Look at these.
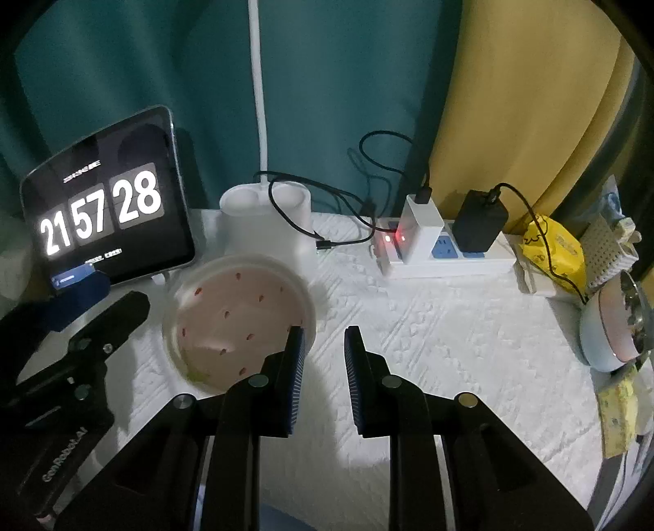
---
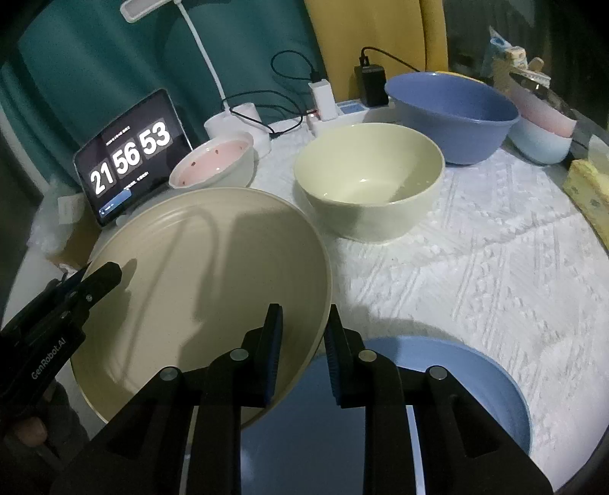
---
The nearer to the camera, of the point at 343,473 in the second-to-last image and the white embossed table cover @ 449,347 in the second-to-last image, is the point at 343,473 in the second-to-last image.
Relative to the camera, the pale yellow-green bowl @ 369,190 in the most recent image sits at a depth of 22.9 cm.
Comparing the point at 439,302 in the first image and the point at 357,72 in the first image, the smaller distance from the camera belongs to the point at 357,72 in the first image.
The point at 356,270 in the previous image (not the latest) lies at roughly 27.4 cm from the camera.
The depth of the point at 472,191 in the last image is 19.4 cm.
